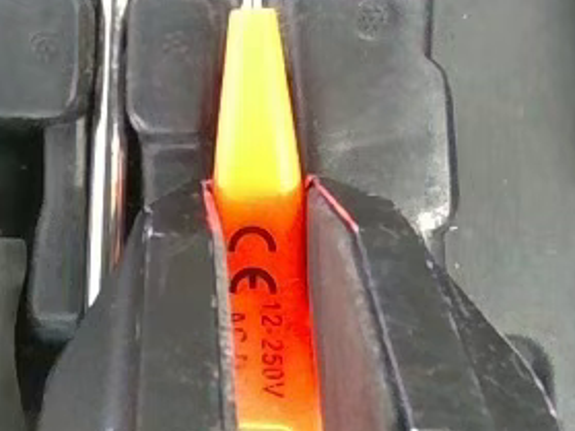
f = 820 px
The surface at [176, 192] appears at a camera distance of 4.5in.
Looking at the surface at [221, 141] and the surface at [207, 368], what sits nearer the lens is the surface at [207, 368].
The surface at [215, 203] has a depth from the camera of 4.7in.
